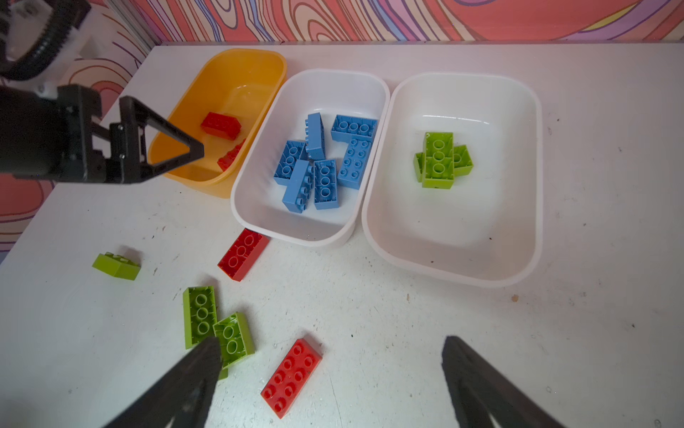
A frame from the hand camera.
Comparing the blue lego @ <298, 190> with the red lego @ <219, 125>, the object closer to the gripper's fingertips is the blue lego.
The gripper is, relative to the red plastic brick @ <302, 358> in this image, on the right.
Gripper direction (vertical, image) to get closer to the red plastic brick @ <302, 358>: down.
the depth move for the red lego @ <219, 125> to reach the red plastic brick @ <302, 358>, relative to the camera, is closer
